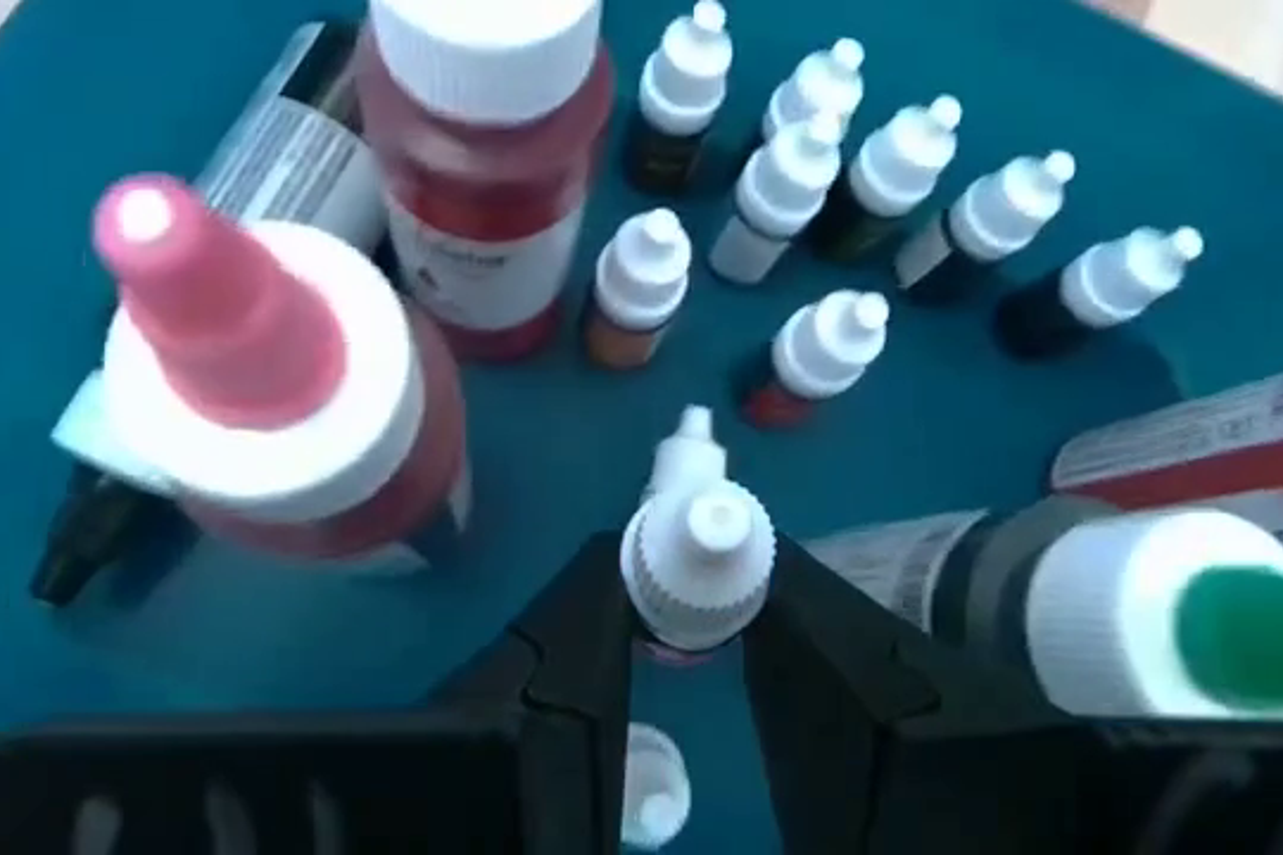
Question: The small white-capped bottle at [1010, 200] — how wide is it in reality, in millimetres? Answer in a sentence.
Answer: From the image, the width of the small white-capped bottle at [1010, 200] is estimated at 17 millimetres.

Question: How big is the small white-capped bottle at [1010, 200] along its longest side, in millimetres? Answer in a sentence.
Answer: From one end to the other, the small white-capped bottle at [1010, 200] is roughly 47 millimetres.

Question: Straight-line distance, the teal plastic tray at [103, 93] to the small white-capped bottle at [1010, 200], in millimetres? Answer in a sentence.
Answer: The teal plastic tray at [103, 93] and the small white-capped bottle at [1010, 200] are 199 millimetres apart.

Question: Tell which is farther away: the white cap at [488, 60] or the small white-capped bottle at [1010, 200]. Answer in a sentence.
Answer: Ranking the white cap at [488, 60] and the small white-capped bottle at [1010, 200] by depth, the farther comes out as the small white-capped bottle.

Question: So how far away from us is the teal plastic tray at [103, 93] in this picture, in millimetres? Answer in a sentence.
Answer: The teal plastic tray at [103, 93] lies at roughly 170 millimetres from the camera.

